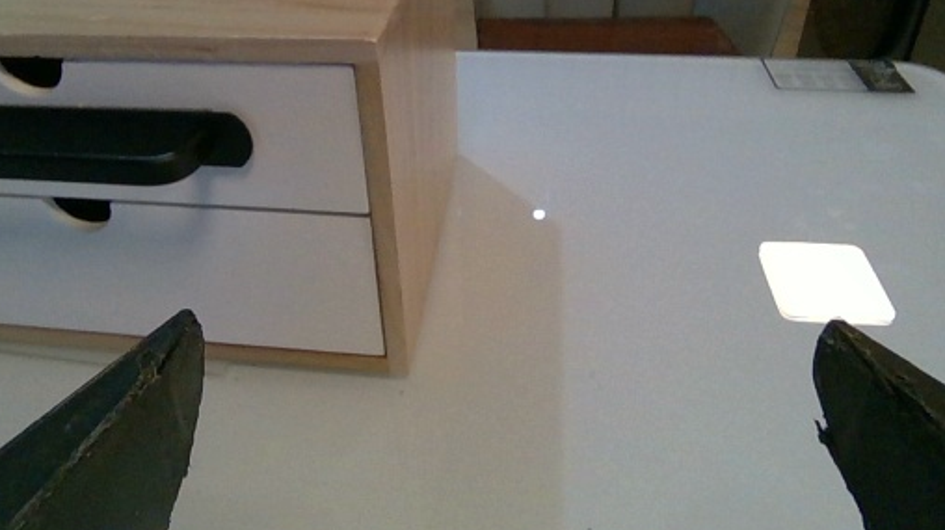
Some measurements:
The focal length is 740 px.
[request] Does the handle at (125,147) lie left or right of the jaws?
[reply] left
[request] Estimate how much forward motion is left before the fingertips draw level with the handle at (125,147). Answer in mm. Digits only.
[reply] 217
